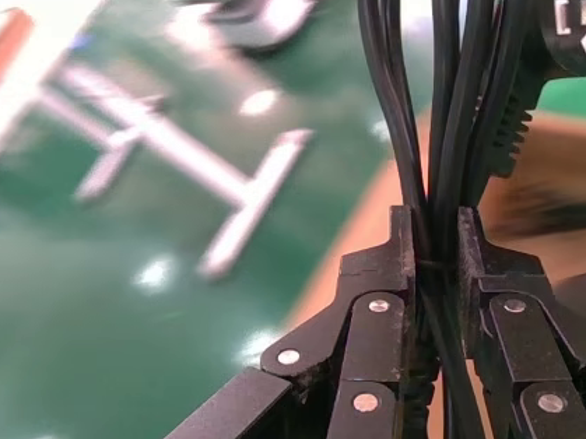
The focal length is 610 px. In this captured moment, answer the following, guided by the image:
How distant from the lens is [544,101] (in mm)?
424

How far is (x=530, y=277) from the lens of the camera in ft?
0.42

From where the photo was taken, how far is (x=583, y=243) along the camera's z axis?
348 mm

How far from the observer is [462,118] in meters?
0.15

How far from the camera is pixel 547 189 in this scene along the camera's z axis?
0.38 meters

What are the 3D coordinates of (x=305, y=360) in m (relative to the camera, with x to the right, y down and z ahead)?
(0.003, 0.025, 0.109)

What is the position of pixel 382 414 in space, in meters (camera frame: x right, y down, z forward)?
(0.014, 0.030, 0.092)

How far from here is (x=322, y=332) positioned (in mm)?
117

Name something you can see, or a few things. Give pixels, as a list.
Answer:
- thick black rubbery power cord (442, 49)

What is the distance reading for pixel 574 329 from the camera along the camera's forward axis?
10.9cm

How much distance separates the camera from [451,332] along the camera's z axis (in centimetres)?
15.8
